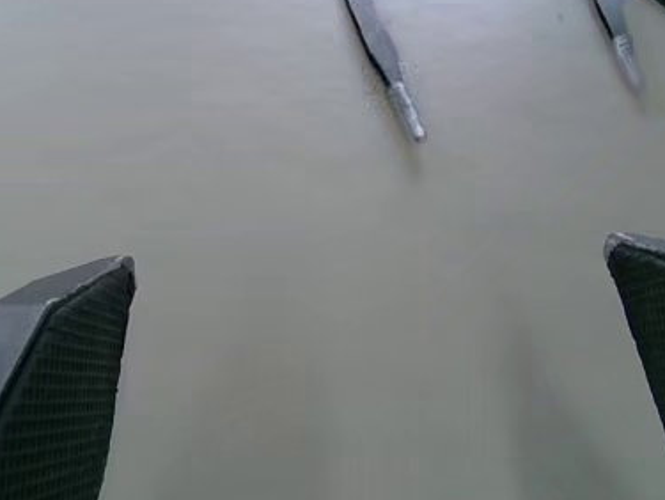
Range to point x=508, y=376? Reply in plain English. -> The range from the camera to point x=508, y=376 is 0.131 metres.
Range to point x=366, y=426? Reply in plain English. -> The range from the camera to point x=366, y=426 is 0.124 metres.
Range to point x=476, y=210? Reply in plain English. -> The range from the camera to point x=476, y=210 is 0.161 metres.
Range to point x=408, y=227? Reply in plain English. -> The range from the camera to point x=408, y=227 is 0.156 metres.
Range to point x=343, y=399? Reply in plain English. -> The range from the camera to point x=343, y=399 is 0.127 metres.
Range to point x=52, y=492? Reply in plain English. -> The range from the camera to point x=52, y=492 is 0.070 metres.
